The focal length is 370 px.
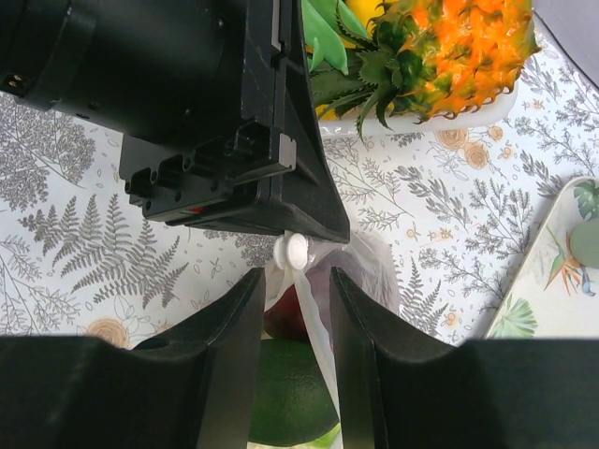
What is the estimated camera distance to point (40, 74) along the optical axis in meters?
0.085

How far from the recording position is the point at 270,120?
10.5cm

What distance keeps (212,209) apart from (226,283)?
0.838 feet

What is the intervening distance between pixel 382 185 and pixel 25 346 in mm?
392

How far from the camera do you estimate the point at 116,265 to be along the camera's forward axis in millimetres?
354

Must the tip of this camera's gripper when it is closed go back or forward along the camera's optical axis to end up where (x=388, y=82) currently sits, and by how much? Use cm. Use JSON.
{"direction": "forward", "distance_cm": 10.8}

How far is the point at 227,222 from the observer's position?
144mm

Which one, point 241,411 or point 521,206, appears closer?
point 241,411

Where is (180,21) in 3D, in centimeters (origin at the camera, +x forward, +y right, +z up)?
(9.6, -3.2, 5.5)

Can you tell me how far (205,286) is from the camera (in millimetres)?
368

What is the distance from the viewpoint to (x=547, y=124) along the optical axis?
444 millimetres

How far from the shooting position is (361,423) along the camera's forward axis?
75 millimetres

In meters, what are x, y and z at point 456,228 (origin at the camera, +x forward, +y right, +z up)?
(0.418, 0.178, 0.000)

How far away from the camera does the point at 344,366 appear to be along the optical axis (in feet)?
0.333

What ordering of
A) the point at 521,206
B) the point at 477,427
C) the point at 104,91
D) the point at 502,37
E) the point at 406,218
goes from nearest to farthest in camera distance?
the point at 477,427 → the point at 104,91 → the point at 502,37 → the point at 406,218 → the point at 521,206

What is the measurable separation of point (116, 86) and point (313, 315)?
0.374ft

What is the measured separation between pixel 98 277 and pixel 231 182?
302mm

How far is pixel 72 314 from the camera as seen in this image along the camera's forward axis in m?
0.345

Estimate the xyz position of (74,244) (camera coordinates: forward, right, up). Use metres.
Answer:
(0.348, -0.215, -0.015)

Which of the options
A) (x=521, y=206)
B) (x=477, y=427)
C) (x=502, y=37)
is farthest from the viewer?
(x=521, y=206)

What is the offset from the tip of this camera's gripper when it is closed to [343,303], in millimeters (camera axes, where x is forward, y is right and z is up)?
(-42, 14, -3)

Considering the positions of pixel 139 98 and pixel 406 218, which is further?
pixel 406 218

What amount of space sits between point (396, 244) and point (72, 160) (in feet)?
1.113

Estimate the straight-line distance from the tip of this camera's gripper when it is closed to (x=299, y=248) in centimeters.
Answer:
1.4

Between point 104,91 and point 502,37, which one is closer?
point 104,91

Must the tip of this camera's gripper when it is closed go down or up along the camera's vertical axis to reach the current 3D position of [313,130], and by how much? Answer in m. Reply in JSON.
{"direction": "up", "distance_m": 0.061}

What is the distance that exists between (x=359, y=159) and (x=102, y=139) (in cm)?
26.1
